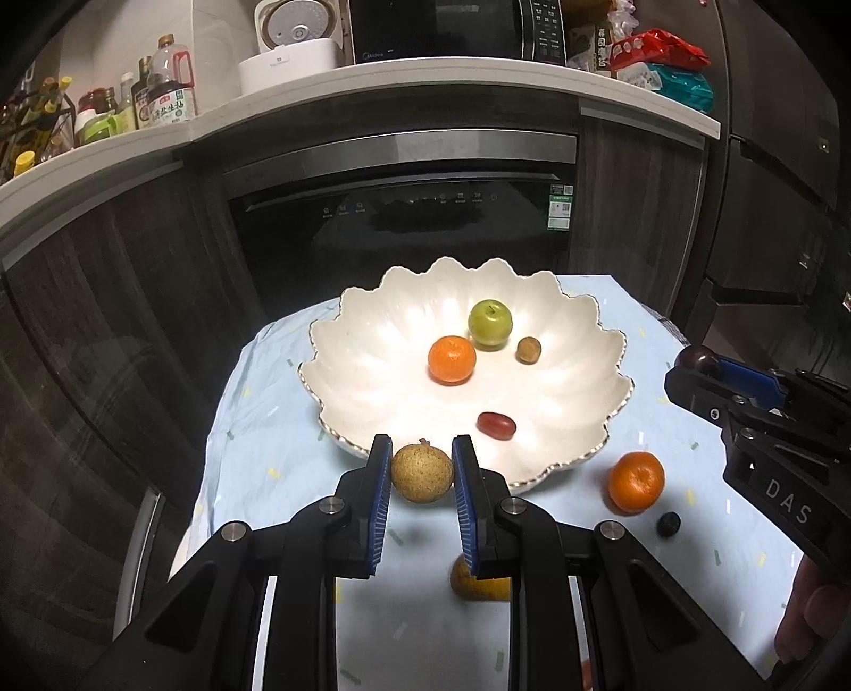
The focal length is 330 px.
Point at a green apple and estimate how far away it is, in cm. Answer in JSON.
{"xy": [489, 322], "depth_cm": 32.0}
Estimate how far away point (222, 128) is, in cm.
33.2
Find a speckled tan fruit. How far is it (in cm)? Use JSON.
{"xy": [420, 469], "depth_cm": 10.1}
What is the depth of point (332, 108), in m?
0.36
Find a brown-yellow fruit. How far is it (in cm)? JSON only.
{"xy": [468, 586], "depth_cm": 16.3}
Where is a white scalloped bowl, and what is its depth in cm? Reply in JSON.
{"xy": [367, 377], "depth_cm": 31.7}
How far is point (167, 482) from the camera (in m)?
0.32
